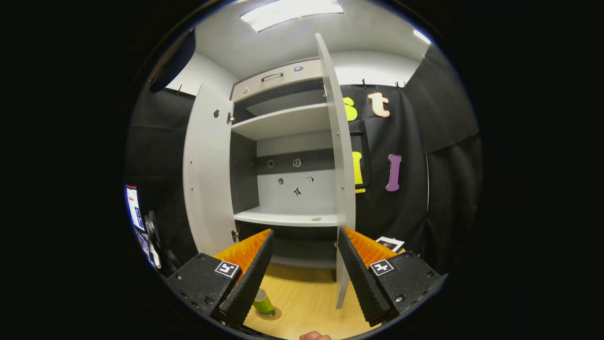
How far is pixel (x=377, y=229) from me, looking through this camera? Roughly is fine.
That's 88 centimetres.
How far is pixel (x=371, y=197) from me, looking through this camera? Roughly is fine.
That's 88 centimetres.
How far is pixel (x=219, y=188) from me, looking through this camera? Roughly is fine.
That's 55 centimetres.
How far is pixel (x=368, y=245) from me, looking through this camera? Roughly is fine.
That's 10 centimetres.
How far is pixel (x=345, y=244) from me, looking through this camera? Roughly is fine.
That's 12 centimetres.
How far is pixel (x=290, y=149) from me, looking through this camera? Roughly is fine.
That's 77 centimetres.
